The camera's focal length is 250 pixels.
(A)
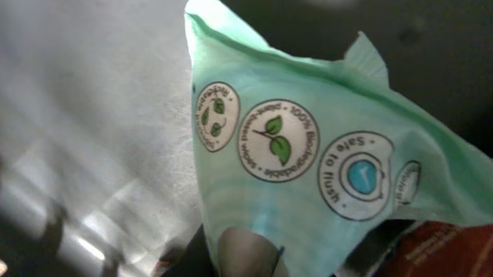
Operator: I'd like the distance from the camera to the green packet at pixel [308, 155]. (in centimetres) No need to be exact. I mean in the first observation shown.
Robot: 6 cm
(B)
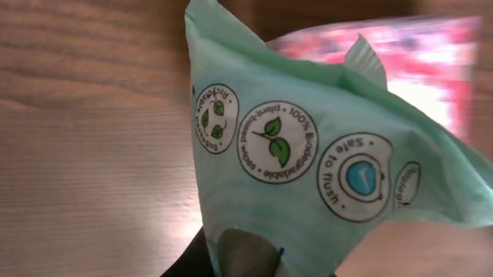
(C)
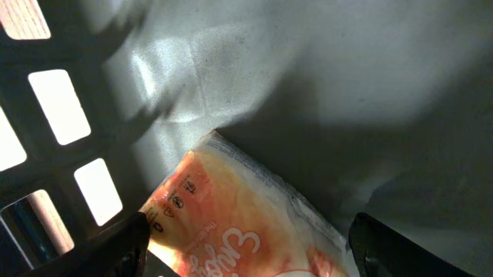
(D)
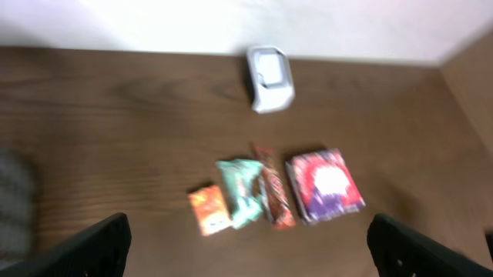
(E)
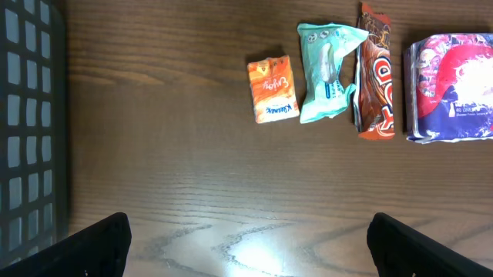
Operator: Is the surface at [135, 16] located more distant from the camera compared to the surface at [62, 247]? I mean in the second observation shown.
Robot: No
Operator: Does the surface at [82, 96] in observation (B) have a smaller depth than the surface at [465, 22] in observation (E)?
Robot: Yes
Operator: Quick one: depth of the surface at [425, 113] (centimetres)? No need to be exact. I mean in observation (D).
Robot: 80 cm
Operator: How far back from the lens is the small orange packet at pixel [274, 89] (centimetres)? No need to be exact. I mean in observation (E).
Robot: 29 cm
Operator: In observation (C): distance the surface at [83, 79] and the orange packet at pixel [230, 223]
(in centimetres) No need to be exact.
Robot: 8 cm
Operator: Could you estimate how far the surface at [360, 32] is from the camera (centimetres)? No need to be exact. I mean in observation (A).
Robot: 7 cm
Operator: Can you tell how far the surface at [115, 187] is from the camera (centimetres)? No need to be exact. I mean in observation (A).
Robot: 11 cm
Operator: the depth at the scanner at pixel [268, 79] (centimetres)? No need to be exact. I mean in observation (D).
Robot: 54 cm
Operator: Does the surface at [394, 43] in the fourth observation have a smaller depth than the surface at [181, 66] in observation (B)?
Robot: No
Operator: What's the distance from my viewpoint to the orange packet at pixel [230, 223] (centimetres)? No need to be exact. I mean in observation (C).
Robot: 9 cm
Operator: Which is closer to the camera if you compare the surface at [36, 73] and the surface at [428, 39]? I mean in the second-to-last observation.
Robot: The surface at [36, 73]
